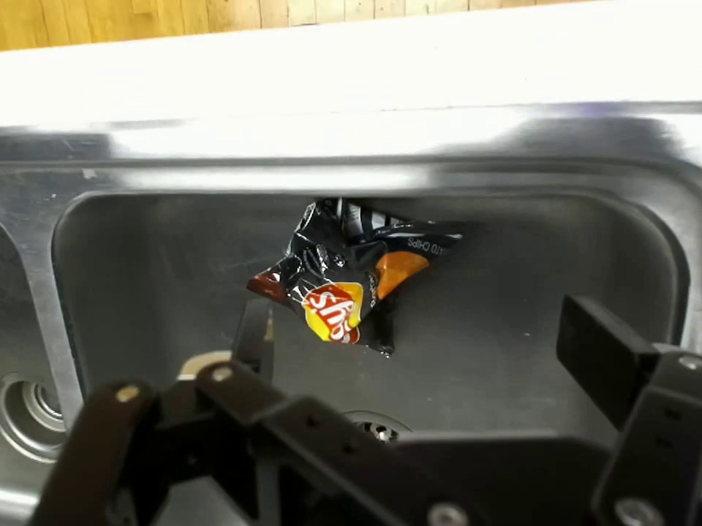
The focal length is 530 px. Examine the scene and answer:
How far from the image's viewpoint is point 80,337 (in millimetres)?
360

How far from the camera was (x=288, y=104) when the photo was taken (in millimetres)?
262

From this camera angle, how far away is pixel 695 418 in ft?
0.305

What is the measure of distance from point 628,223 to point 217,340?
345mm

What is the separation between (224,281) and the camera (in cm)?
45.7

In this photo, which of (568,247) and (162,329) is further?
(162,329)

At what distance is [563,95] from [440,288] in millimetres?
204

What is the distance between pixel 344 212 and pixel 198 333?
0.620ft

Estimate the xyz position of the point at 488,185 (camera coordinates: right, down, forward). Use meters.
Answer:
(0.065, -0.037, 0.260)

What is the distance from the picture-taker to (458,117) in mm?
247

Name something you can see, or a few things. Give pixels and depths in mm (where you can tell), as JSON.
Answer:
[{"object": "drain", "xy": [382, 428]}, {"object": "sink", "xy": [500, 180], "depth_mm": 257}, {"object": "black packet", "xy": [348, 271], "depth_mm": 385}]

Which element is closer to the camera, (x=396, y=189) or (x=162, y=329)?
(x=396, y=189)

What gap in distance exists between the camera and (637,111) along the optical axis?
23.2 cm

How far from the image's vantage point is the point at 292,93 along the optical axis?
0.260m

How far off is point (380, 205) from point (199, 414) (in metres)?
0.306

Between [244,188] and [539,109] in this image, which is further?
[244,188]

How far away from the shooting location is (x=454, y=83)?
244mm

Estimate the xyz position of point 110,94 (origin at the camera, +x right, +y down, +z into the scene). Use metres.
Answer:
(-0.130, -0.091, 0.280)
